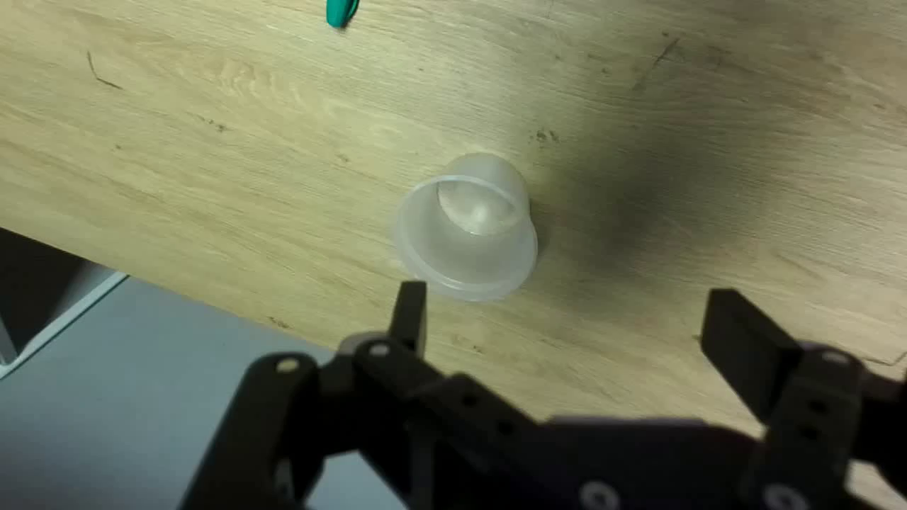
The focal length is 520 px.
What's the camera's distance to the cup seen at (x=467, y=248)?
46.5 cm
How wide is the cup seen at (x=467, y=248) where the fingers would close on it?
11.7 cm
